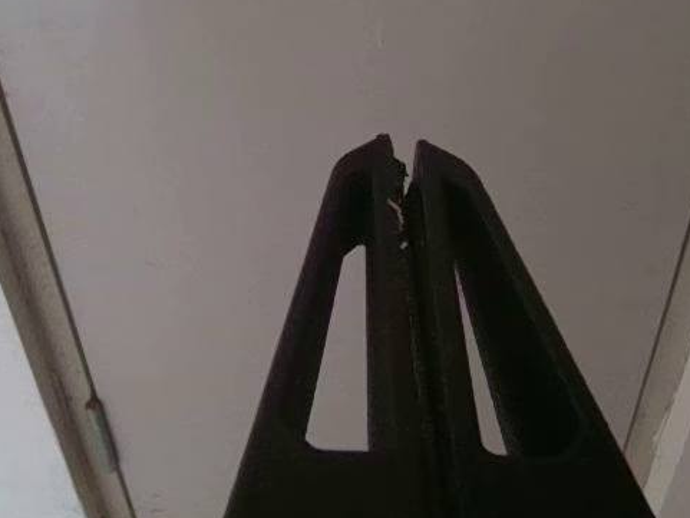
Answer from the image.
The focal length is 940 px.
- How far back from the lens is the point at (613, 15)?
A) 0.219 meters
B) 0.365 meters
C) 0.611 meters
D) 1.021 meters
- C
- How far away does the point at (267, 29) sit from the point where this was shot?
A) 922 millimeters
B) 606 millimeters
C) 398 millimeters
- B
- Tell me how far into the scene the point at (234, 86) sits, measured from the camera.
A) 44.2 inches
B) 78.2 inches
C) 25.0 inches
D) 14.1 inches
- C
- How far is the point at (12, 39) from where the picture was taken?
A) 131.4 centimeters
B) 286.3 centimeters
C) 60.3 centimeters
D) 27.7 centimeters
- C
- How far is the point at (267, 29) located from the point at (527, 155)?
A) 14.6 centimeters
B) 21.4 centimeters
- B
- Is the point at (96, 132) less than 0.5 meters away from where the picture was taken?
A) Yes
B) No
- B
